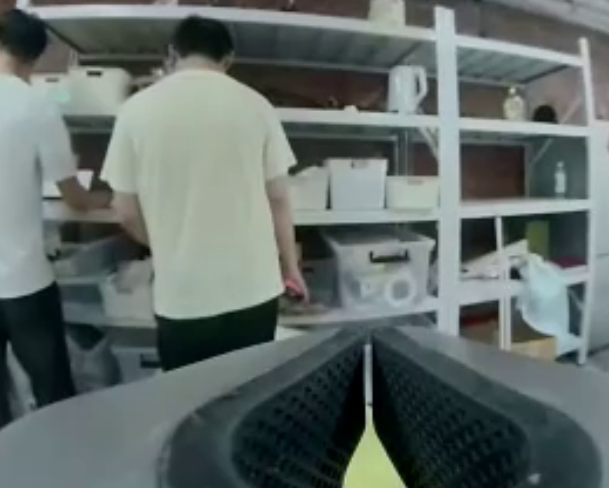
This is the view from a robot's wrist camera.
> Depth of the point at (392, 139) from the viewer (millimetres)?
2090 mm, roughly.
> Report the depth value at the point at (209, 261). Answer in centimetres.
96.0 cm, roughly.
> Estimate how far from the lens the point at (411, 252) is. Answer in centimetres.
About 146.5 cm from the camera.
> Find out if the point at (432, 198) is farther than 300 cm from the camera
nope
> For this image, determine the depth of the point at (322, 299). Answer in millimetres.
Roughly 1514 mm.
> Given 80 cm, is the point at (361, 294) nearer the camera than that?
nope
